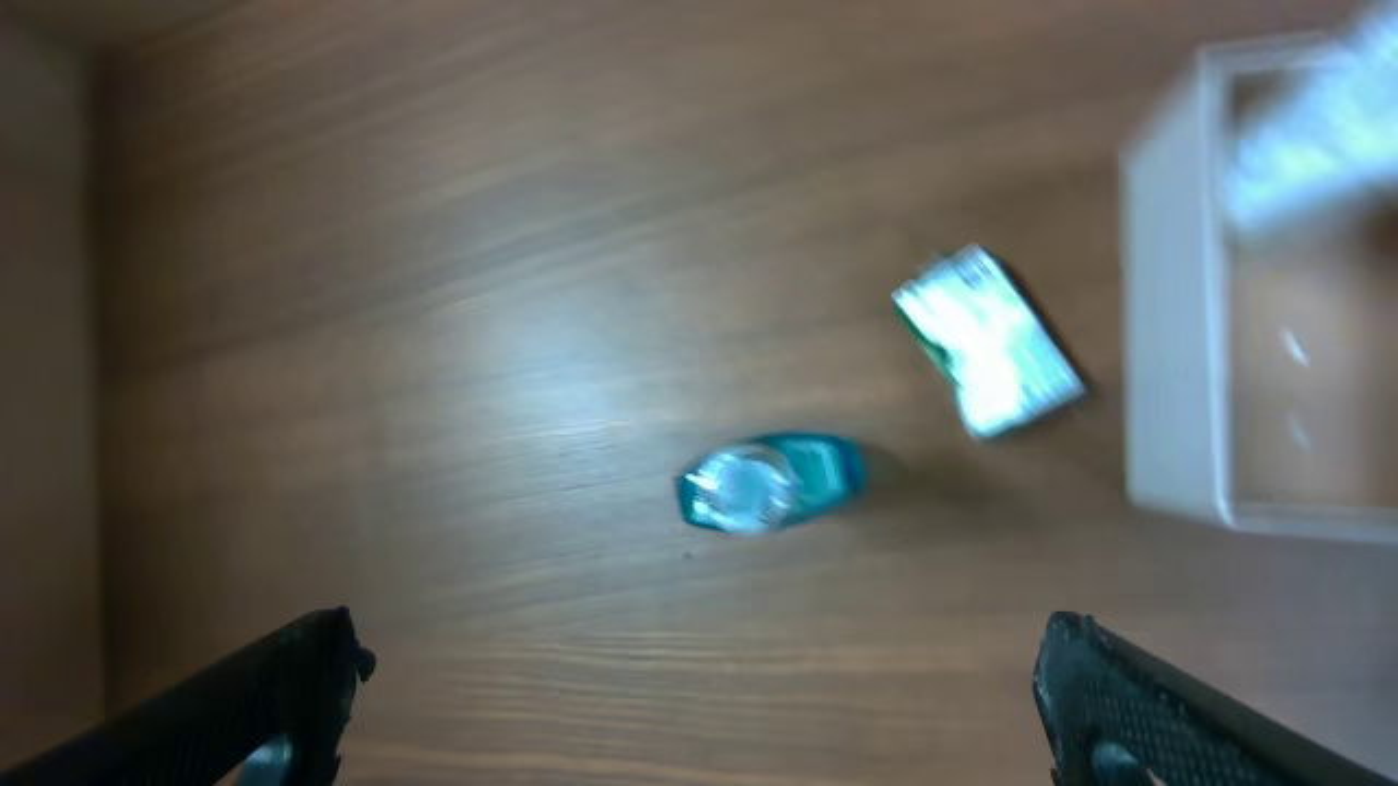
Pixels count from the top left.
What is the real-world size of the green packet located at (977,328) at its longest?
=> 94 mm.
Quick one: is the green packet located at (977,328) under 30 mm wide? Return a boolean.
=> false
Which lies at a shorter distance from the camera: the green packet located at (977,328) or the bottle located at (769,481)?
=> The bottle sits closer.
